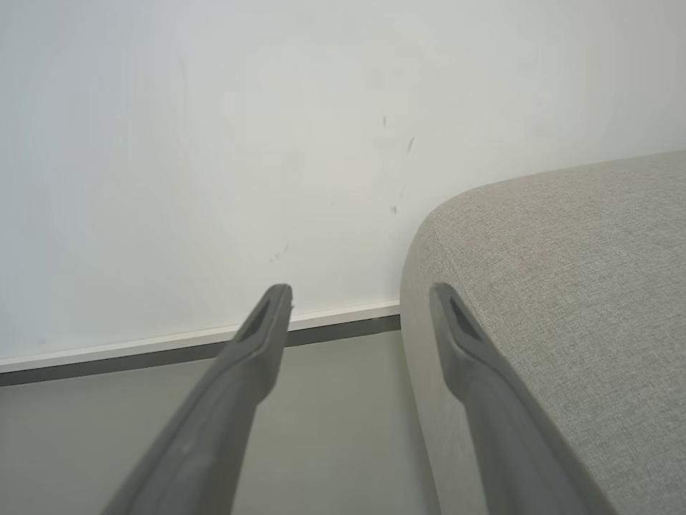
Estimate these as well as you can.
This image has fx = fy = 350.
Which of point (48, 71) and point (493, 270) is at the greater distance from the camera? point (48, 71)
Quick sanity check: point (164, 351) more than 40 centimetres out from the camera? yep
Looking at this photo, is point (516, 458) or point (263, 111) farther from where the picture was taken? point (263, 111)
